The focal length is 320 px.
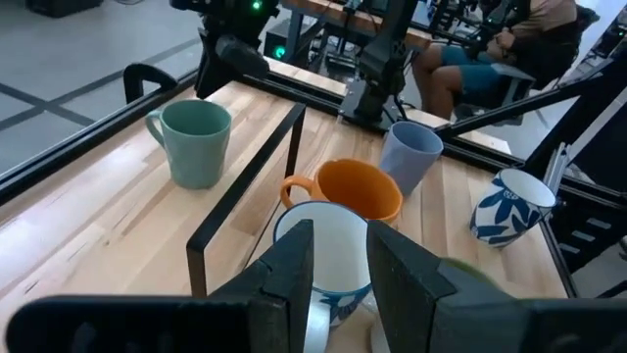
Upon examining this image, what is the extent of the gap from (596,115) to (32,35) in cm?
337.9

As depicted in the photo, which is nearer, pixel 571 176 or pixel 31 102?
pixel 571 176

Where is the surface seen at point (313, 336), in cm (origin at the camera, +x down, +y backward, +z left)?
(9.6, -19.4, 0.1)

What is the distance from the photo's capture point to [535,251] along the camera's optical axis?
521mm

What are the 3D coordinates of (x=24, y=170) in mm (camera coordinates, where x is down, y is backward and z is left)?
(-12, -389, 361)

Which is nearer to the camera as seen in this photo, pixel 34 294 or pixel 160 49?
pixel 34 294

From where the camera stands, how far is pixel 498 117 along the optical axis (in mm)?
616

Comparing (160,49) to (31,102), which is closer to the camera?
(31,102)

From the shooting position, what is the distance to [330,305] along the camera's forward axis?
0.210 m

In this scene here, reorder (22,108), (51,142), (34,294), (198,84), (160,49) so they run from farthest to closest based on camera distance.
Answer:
(160,49) → (22,108) → (51,142) → (198,84) → (34,294)

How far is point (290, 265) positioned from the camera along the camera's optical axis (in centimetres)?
7.1

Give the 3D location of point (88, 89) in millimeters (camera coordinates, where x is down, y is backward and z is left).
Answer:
(-587, -2055, 1485)

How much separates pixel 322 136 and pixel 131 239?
38.2 cm

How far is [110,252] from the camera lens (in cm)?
34.9

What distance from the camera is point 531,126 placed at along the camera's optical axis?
2.990 m

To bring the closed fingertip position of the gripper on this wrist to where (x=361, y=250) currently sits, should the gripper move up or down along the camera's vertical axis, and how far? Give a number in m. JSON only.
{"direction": "down", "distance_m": 0.036}

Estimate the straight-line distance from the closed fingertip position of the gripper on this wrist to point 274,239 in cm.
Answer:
12.7

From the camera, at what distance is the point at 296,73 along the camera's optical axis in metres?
0.819

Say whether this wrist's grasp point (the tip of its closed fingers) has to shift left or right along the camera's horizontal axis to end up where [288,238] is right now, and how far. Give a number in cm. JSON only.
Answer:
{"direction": "left", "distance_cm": 1.8}

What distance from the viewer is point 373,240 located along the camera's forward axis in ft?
0.314

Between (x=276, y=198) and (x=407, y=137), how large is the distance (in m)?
0.246

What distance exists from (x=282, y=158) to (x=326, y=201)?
296mm

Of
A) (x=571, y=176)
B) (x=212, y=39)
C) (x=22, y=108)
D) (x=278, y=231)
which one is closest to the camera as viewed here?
(x=278, y=231)

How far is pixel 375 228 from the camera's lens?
96 millimetres

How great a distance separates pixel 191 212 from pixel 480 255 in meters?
0.425

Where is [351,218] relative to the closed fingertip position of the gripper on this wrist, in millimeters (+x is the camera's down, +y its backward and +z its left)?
(13, -152, -19)

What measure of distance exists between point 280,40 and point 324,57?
73.8 centimetres
